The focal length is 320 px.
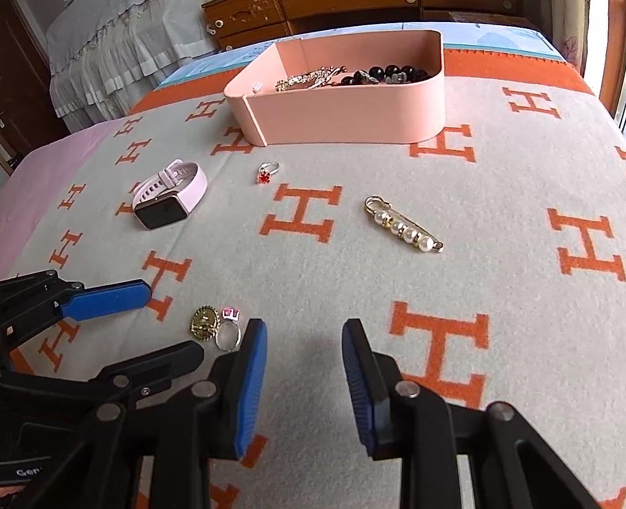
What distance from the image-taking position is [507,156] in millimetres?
179

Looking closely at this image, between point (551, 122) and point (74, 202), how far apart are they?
0.51 metres

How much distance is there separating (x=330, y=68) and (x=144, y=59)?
1374mm

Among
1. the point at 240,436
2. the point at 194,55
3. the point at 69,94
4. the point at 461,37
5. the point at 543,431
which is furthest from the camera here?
the point at 69,94

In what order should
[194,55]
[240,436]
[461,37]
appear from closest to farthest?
[240,436] < [461,37] < [194,55]

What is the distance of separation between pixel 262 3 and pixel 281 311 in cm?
123.1

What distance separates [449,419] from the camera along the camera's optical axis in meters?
0.07

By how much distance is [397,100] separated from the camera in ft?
0.60

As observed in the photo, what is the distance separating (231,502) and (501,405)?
0.387 feet

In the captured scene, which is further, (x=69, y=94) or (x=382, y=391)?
(x=69, y=94)

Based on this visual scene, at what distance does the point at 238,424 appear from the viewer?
0.07m

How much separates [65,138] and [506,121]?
152.6cm

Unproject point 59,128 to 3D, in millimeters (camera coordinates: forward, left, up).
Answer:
(1868, 2079, 1018)

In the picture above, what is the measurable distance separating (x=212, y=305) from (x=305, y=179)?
0.10m

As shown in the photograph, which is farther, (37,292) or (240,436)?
(37,292)

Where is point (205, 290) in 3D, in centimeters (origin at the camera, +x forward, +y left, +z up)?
(18.1, 6.3, -2.2)

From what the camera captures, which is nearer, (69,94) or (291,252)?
(291,252)

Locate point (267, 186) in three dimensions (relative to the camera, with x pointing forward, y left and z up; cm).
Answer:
(22.0, 3.2, 4.8)

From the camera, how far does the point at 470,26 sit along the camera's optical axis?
337 millimetres

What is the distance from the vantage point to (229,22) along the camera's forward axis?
1.01 m

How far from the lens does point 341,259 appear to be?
169 mm

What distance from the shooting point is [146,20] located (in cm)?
100.1

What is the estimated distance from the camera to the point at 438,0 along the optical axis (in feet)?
2.38
